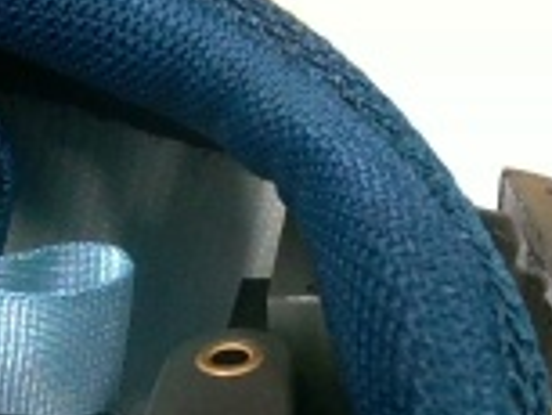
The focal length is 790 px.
[INFO] the blue collar near (405, 341) or point (355, 30) nearer camera: the blue collar near (405, 341)
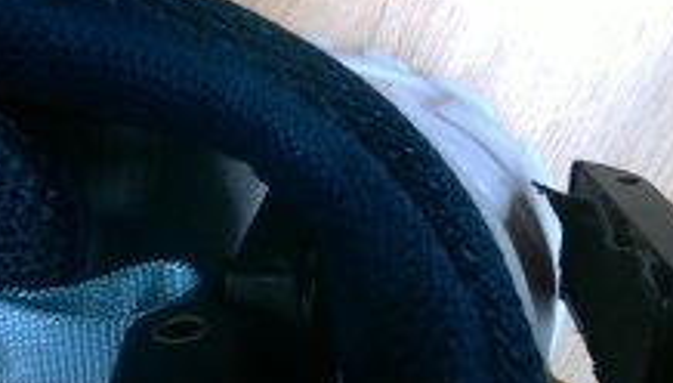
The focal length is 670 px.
[INFO] point (396, 84) or point (356, 279) nearer camera: point (356, 279)
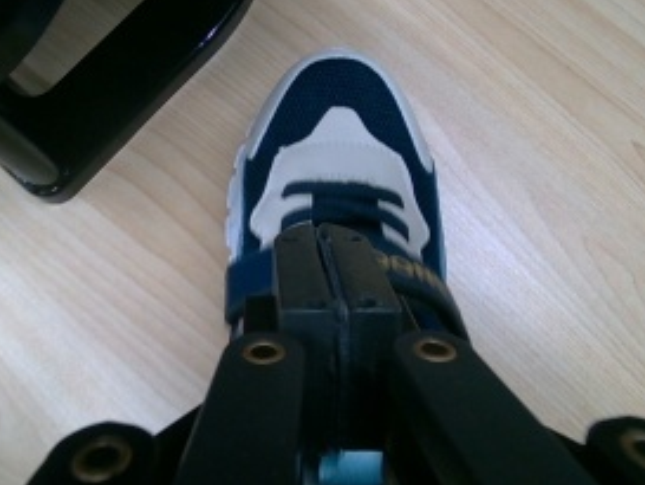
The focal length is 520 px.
[INFO] point (190, 60) or point (483, 377) nearer camera: point (483, 377)
